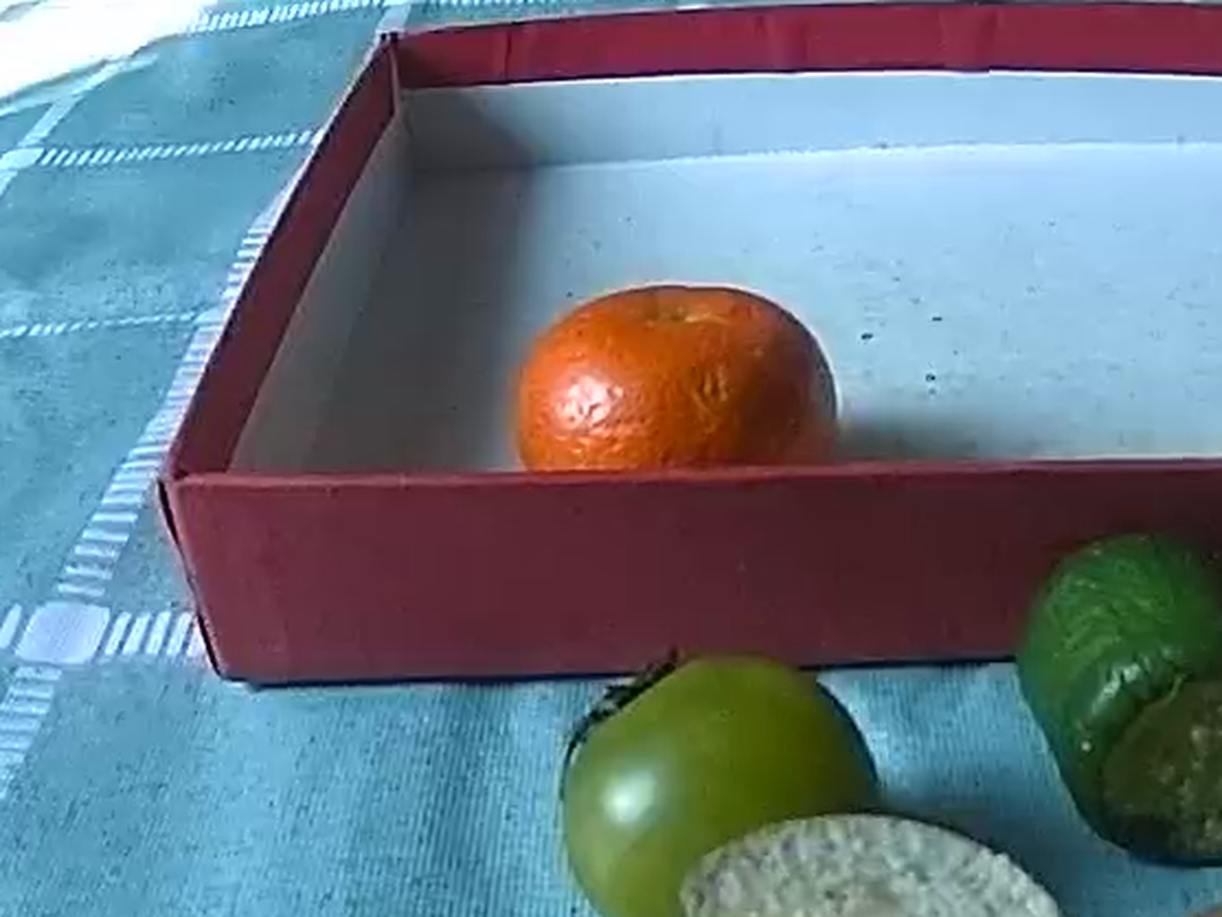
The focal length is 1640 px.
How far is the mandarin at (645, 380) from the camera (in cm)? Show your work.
Real size ≈ 4.3 cm
Edge pixels: (516, 386), (830, 372)
Apparent size = √((830 - 516)² + (386 - 372)²) = 314 px
Depth = focal length · real size / apparent size = 1640 · 4.3 / 314 = 22.5 cm
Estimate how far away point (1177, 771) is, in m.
0.183
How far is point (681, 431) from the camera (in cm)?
21.4
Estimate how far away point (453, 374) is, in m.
0.282
